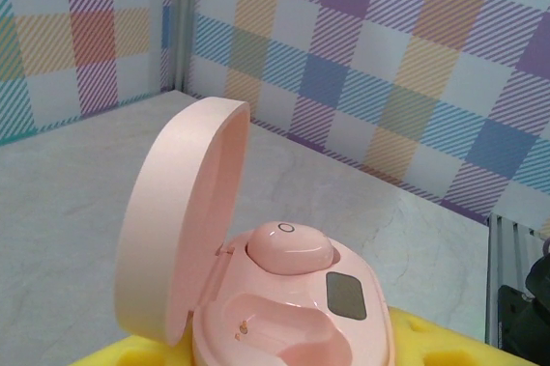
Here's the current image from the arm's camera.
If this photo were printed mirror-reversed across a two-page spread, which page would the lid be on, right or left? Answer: right
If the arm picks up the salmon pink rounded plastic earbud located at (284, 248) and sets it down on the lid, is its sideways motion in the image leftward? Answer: yes
